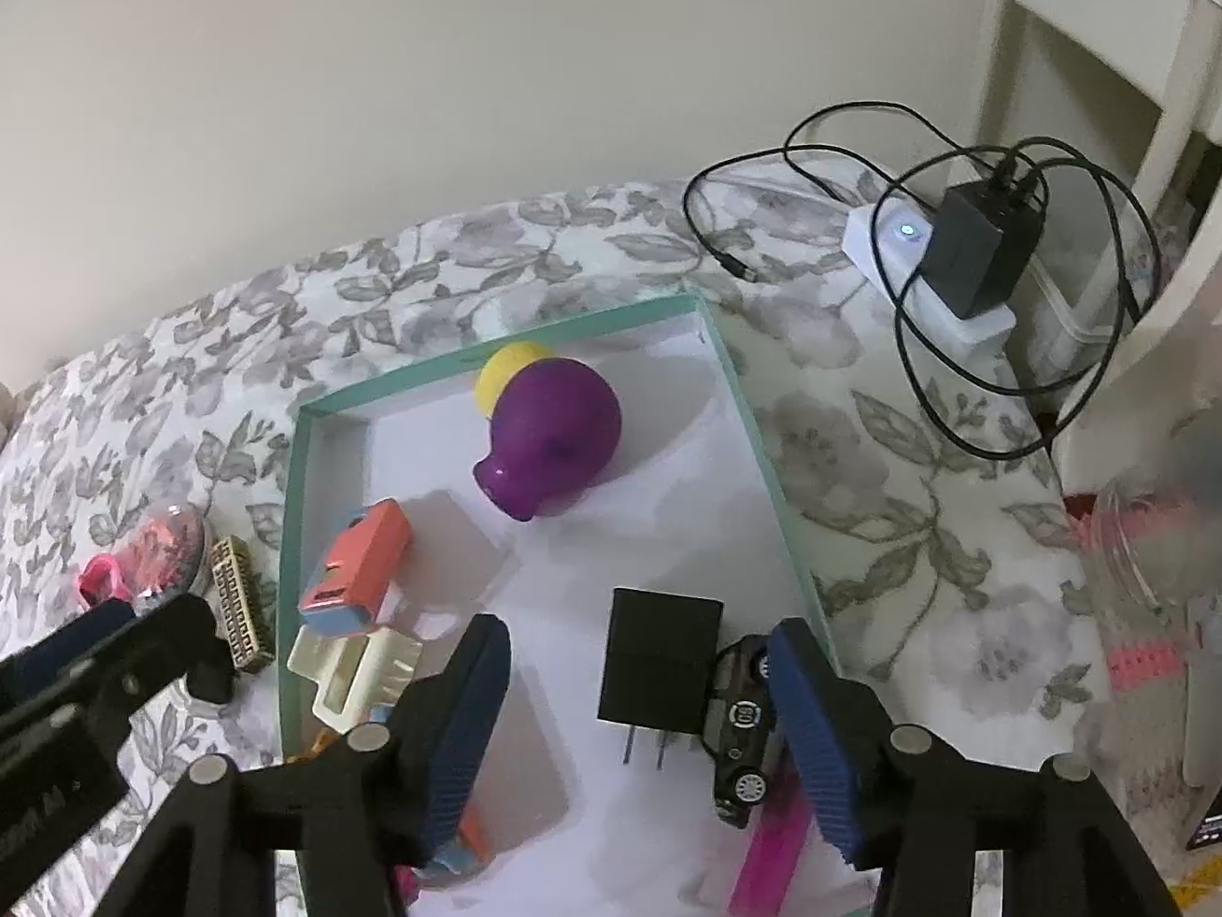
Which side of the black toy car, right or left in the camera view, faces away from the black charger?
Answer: Left.
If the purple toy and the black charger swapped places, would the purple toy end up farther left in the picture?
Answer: No.
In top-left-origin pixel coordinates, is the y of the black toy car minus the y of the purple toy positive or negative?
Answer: Positive.
